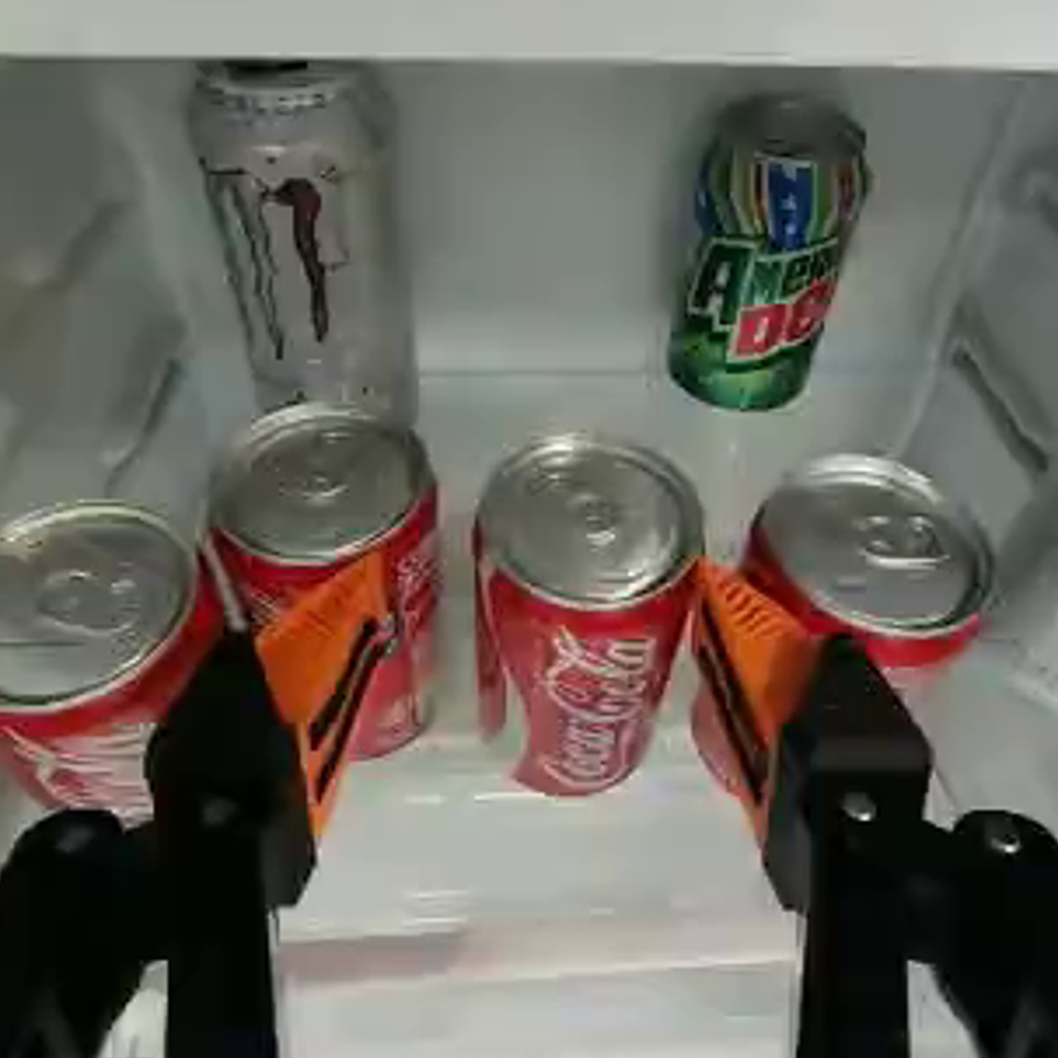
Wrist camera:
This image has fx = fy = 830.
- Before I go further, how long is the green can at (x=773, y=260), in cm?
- 12.5 centimetres.
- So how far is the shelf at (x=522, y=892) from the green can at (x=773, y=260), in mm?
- 236 millimetres.
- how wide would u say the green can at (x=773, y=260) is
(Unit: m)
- 0.060 metres.
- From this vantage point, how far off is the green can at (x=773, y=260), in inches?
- 12.6 inches.
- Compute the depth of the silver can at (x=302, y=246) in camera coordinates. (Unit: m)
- 0.273 metres.
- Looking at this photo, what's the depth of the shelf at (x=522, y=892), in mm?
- 239 millimetres.
